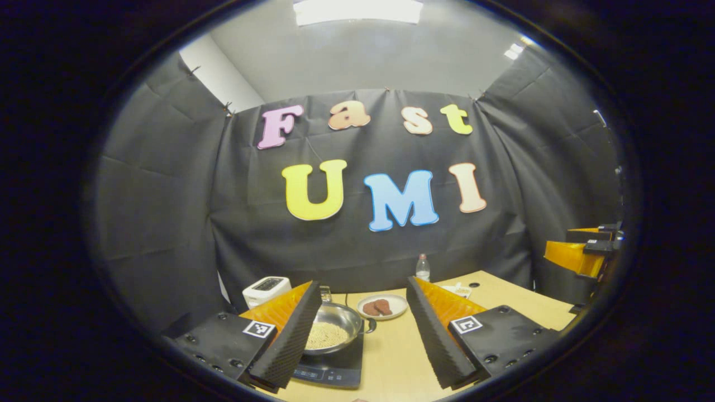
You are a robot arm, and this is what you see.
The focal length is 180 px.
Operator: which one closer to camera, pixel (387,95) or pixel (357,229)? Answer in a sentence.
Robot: Pretty sure it's pixel (357,229).
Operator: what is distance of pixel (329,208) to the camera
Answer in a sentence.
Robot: It's roughly 89.3 centimetres from the lens.
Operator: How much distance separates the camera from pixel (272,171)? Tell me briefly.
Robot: Roughly 92.2 centimetres.
